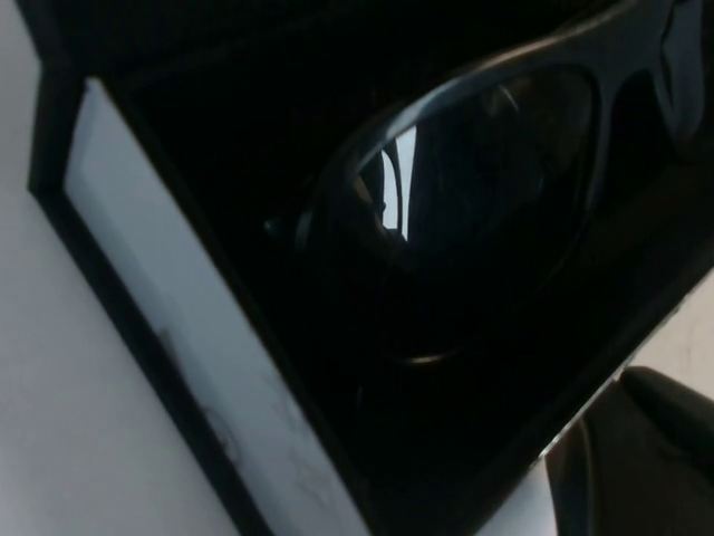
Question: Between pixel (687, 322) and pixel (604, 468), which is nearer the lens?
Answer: Pixel (604, 468)

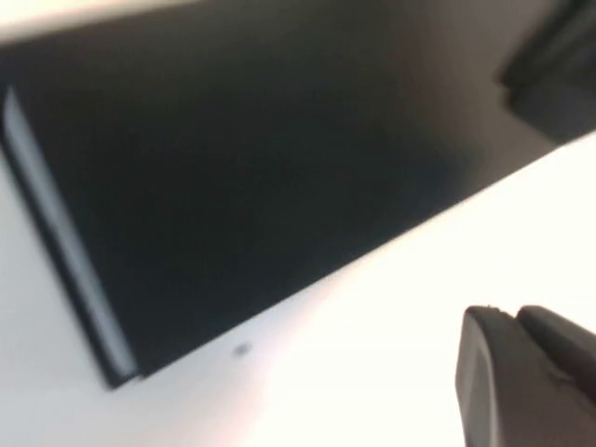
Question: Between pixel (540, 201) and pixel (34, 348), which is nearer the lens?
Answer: Pixel (34, 348)

